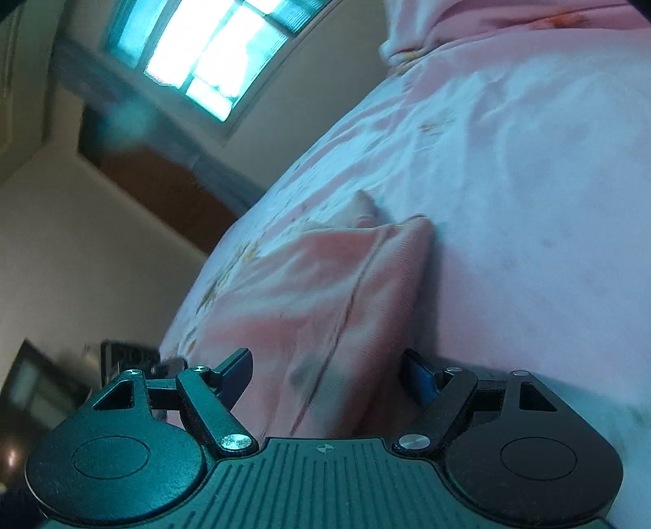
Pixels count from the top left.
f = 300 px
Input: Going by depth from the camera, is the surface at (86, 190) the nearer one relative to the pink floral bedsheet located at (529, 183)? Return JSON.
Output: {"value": false}
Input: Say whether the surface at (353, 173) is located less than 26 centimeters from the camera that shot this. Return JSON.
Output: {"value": false}
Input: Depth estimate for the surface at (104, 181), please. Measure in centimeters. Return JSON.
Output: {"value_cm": 229.4}
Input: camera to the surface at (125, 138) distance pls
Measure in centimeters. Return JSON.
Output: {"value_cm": 187.1}
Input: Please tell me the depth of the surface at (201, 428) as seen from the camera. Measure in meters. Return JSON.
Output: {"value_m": 0.066}
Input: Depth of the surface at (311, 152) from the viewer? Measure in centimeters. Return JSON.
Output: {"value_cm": 85.9}
